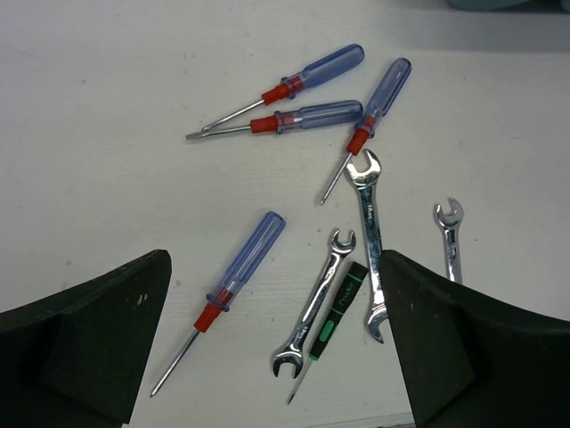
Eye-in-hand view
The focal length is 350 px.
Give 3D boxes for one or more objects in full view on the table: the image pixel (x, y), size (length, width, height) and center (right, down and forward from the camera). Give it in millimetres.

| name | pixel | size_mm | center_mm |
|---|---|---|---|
| blue screwdriver | [242, 267] | [185, 21, 20] | [-58, 78, 300] |
| blue screwdriver | [347, 58] | [159, 19, 17] | [0, -109, 310] |
| blue screwdriver | [379, 104] | [154, 19, 16] | [73, -77, 321] |

